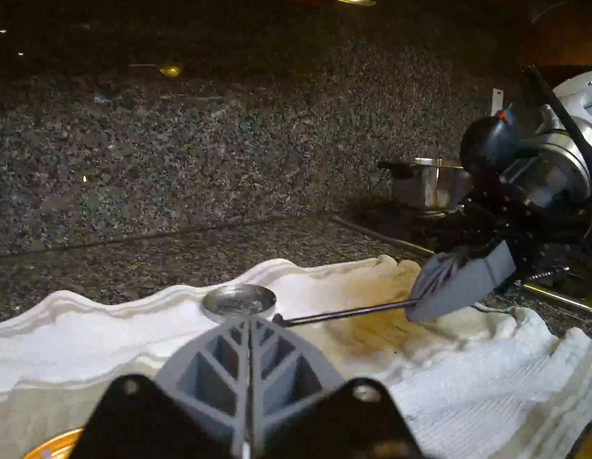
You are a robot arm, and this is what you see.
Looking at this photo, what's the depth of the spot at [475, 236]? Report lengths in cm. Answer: 26.3 cm.
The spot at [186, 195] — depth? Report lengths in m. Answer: 0.634 m.
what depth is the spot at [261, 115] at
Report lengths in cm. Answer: 67.7 cm.
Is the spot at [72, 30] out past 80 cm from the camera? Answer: No.
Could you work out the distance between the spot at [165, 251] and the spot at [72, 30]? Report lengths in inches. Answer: 15.6 in.
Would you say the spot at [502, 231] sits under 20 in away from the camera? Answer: Yes.
